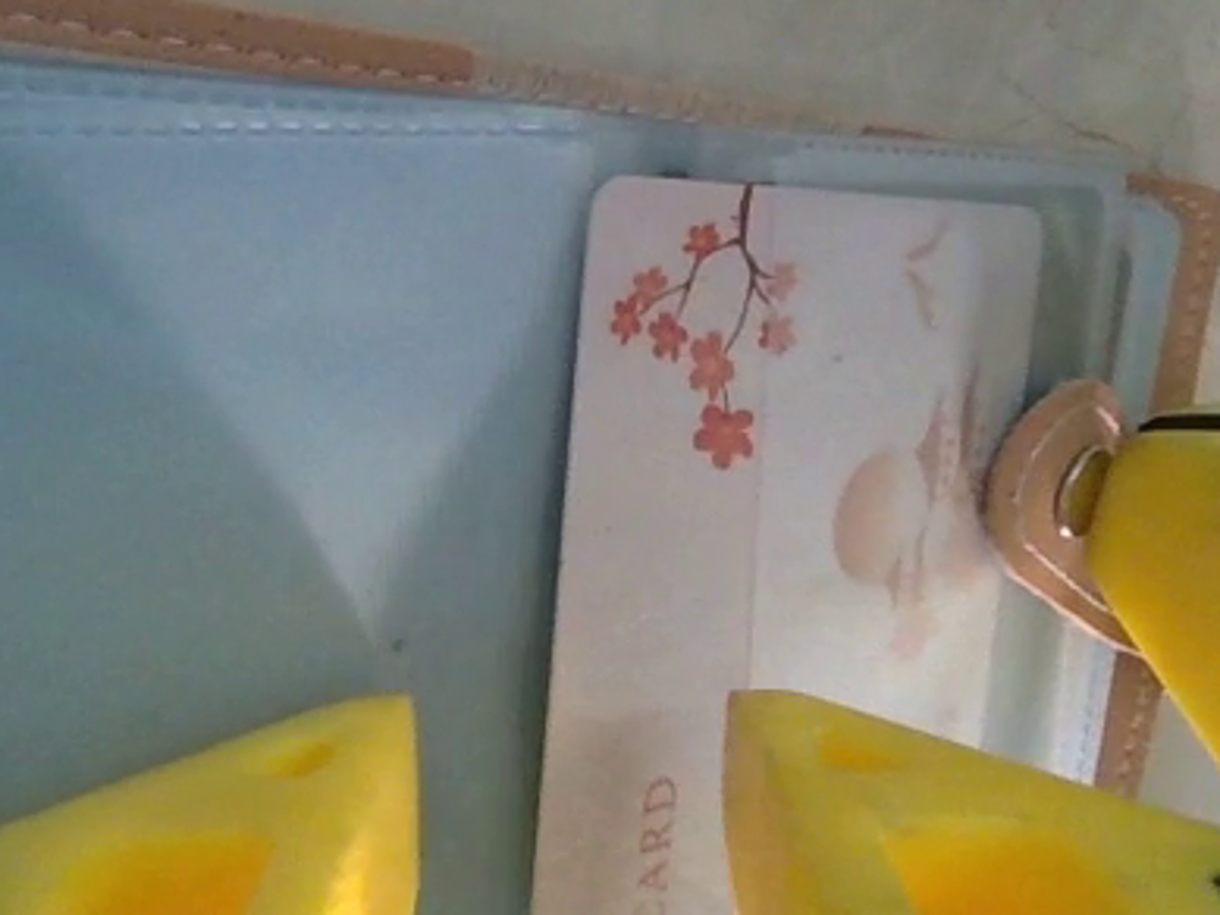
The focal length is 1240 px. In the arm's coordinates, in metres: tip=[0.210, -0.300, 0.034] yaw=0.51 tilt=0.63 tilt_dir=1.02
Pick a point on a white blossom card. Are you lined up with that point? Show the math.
White blossom card: pixel (829, 446)
Going straight down, the gripper lands at: (495, 696)
Error right in the image ≈ 0.032 m
Error up in the image ≈ 0.018 m
Image right, in the arm's axes = (cos(yaw), sin(yaw)) = (cos(0.51), sin(0.51)) = (0.873, 0.488)
Image up, in the arm's axes = (-sin(yaw), cos(yaw)) = (-0.488, 0.873)
Move = error right · image right + error up · image up = 0.032 · (0.873, 0.488) + 0.018 · (-0.488, 0.873) = (0.019, 0.031) m
New position = tip + move = (0.210, -0.300) + (0.019, 0.031) = (0.229, -0.269) m
Length of the move = √(0.019² + 0.031²) = 0.036 m
Lined up (within 0.02 m)? 0.036 ≥ 0.02, so no
